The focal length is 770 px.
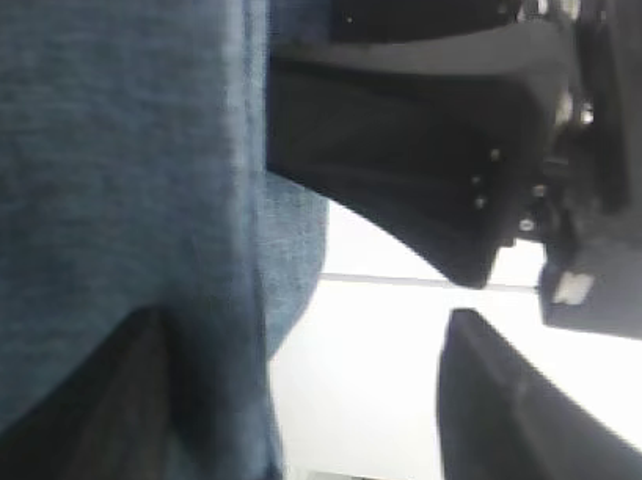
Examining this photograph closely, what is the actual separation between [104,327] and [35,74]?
0.04 metres

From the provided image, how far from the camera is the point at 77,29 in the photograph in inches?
3.99

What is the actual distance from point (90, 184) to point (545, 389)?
0.225 feet

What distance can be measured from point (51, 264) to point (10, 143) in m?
0.02

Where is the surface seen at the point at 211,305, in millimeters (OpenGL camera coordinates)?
(-16, -10, -117)

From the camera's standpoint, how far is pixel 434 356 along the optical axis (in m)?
1.08

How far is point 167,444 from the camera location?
11.9cm

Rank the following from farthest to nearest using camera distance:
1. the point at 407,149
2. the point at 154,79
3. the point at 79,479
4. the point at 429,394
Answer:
the point at 429,394 → the point at 407,149 → the point at 154,79 → the point at 79,479

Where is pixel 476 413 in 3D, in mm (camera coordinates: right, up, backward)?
(20, -22, -104)

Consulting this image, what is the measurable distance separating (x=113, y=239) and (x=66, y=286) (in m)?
0.01

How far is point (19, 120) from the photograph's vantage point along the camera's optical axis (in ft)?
0.36

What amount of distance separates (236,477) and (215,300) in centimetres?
3.1

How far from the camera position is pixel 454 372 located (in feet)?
0.37

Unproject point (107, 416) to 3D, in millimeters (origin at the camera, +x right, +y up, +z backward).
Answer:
(-24, -20, -88)

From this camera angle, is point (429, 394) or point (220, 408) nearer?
point (220, 408)

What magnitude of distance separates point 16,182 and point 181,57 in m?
0.03

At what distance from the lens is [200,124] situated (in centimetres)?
10.4

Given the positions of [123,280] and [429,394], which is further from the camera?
[429,394]

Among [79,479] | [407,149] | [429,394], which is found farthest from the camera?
[429,394]

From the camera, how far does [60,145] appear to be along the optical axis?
111mm

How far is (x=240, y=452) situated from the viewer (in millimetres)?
125

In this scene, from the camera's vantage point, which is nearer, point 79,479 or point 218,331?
point 79,479

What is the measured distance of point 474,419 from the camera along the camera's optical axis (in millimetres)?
105
